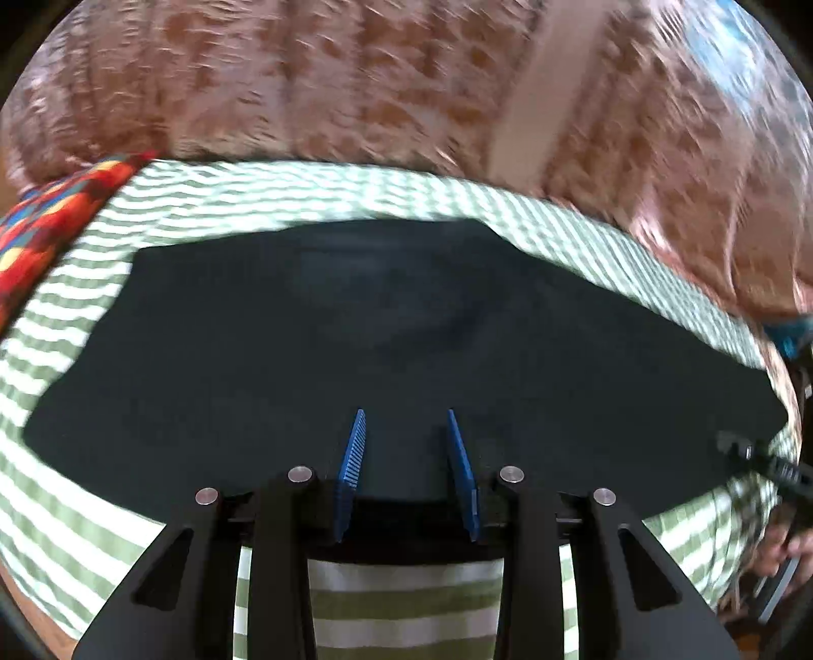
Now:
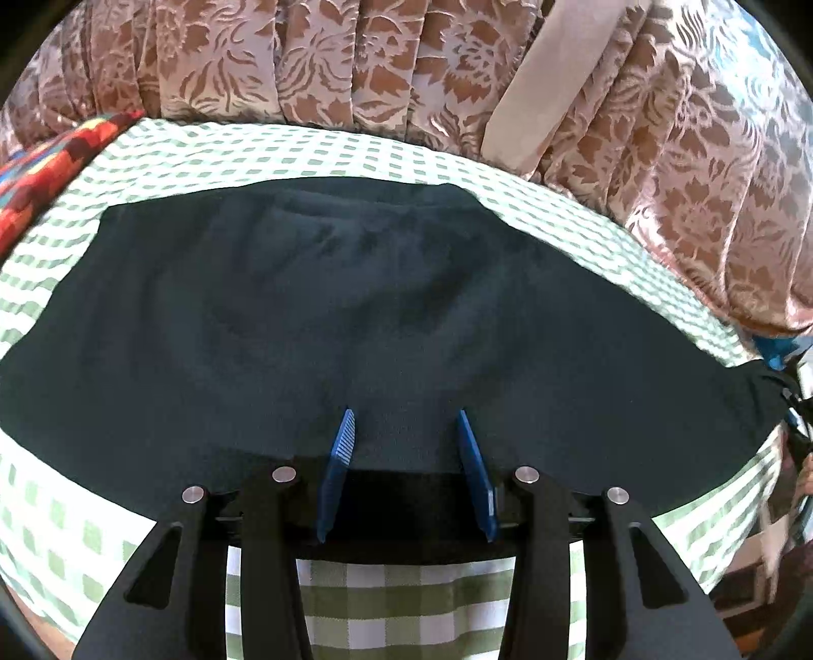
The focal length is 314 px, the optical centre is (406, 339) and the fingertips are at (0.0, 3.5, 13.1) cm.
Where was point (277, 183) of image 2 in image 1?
[302, 227]
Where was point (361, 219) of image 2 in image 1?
[380, 257]
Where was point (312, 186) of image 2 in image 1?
[334, 229]
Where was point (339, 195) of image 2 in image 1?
[360, 236]
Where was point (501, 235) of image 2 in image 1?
[512, 260]
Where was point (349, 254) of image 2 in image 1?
[369, 290]
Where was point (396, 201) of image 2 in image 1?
[413, 239]
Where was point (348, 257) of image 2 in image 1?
[367, 292]
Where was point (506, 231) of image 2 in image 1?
[517, 255]
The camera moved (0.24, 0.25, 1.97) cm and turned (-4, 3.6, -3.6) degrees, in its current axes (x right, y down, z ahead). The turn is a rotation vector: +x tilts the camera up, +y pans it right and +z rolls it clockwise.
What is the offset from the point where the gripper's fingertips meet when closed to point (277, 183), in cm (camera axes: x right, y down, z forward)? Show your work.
Same point in image 1: (302, 227)
Lens distortion: too large to triangulate
Depth by eye ≈ 18.5 cm
Right of the camera ≈ -9.0 cm
Down from the camera ≈ -10.9 cm
Offset = (right, down, depth) - fingertips = (-9.0, -10.9, 18.5) - (0.0, 3.5, 13.1) = (-9.0, -14.4, 5.4) cm
Between the fingers? no
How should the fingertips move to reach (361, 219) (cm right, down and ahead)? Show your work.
Same point in image 1: (380, 257)
Lens distortion: too large to triangulate
Depth by eye ≈ 18.6 cm
Right of the camera ≈ -2.9 cm
Down from the camera ≈ -7.6 cm
Offset = (right, down, depth) - fingertips = (-2.9, -7.6, 18.6) - (0.0, 3.5, 13.1) = (-2.9, -11.1, 5.5) cm
Between the fingers? no
